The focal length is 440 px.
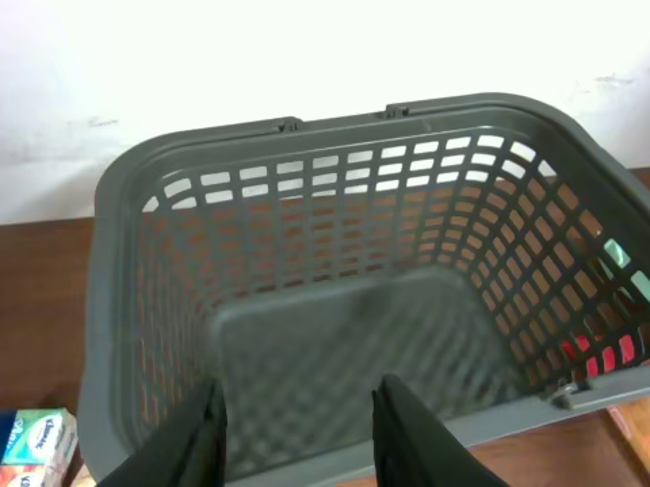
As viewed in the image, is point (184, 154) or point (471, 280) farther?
point (471, 280)

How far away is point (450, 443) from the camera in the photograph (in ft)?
0.21

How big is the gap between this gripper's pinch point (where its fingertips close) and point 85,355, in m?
0.21

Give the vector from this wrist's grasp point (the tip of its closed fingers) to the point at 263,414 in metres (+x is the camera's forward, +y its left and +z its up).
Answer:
(0.388, 0.065, -0.155)

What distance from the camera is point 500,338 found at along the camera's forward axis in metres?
0.54

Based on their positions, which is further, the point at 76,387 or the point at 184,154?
the point at 76,387

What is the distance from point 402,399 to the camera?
7.8 cm

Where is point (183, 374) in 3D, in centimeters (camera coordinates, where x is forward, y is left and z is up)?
(39.2, 12.8, -11.8)

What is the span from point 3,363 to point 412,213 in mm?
534

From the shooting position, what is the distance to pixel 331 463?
22.1 centimetres

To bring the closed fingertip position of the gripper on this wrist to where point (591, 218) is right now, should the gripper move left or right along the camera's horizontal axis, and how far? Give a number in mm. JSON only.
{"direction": "right", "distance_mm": 242}

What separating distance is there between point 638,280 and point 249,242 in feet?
1.19

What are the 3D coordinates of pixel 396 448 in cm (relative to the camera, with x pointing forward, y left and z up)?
(7.4, -1.2, -3.5)

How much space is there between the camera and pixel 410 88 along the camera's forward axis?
61.6 centimetres

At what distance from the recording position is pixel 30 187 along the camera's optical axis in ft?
2.05

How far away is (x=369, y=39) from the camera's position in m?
0.55

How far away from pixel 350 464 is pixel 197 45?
486 mm

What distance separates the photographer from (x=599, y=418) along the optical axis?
52.2 cm

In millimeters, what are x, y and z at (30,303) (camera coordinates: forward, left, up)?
(583, 400, -82)

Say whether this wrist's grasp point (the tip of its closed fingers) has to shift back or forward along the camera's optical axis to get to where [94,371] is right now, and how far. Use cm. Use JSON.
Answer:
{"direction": "forward", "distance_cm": 15.0}

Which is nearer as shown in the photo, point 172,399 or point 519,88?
point 172,399

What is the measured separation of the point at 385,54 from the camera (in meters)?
0.57

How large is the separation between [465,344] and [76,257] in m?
0.56

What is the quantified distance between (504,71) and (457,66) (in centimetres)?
7.4

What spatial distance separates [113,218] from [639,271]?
0.42 metres

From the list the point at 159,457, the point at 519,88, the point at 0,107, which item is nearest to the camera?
the point at 159,457

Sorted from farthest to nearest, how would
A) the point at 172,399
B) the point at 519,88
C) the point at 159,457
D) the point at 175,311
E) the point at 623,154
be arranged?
1. the point at 623,154
2. the point at 519,88
3. the point at 175,311
4. the point at 172,399
5. the point at 159,457
